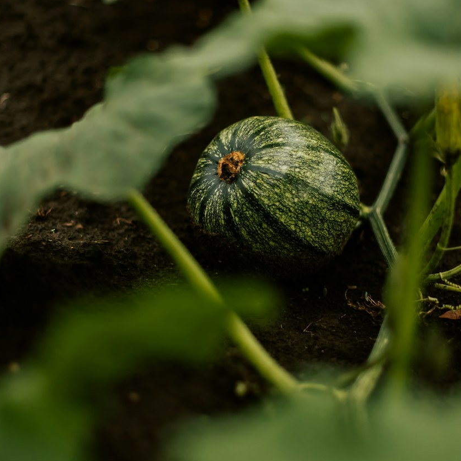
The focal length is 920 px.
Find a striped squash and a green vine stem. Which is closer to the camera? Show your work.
Striped squash: at (275, 190), depth ≈ 89.2 cm
Green vine stem: at (213, 296), depth ≈ 72.0 cm
Depths: 72.0 < 89.2
Answer: green vine stem
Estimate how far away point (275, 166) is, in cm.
89.8
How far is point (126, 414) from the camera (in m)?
0.75
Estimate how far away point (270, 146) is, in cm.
91.2
